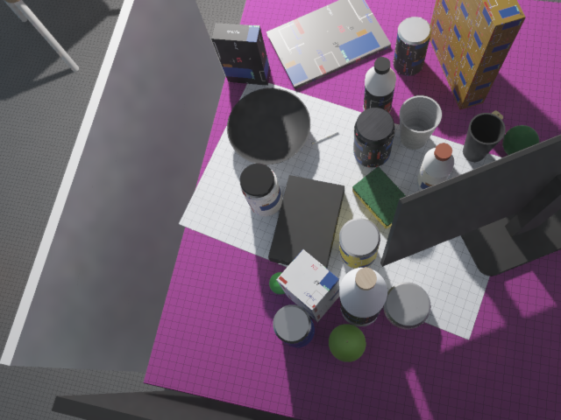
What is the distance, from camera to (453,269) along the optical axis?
103.8 centimetres

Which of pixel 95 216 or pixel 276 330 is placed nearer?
pixel 276 330

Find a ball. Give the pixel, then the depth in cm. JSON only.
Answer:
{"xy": [519, 139], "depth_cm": 103.6}

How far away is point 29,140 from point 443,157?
70.72 inches

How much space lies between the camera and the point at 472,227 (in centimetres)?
93.5

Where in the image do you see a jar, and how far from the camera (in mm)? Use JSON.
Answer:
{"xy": [373, 136], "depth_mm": 1003}

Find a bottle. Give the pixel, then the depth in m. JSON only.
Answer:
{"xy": [362, 296], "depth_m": 0.808}

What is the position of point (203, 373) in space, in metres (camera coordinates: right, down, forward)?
(-0.147, 0.313, 1.032)

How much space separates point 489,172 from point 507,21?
36.9 centimetres

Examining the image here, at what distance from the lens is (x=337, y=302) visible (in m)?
1.044

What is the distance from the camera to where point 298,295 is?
2.871 ft

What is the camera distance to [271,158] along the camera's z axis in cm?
113.7

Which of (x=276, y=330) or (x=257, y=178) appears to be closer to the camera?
(x=276, y=330)

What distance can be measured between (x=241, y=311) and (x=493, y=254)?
0.498 m

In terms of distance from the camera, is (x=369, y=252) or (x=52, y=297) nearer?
(x=369, y=252)

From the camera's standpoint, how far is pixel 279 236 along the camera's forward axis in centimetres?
106.0

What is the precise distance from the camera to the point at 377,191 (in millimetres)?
1075

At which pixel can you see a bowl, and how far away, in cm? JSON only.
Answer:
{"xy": [268, 126], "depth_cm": 117.1}

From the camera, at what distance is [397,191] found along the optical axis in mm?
1070

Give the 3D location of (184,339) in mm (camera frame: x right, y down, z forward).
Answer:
(-188, 254, 1056)

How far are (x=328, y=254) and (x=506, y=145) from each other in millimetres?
411
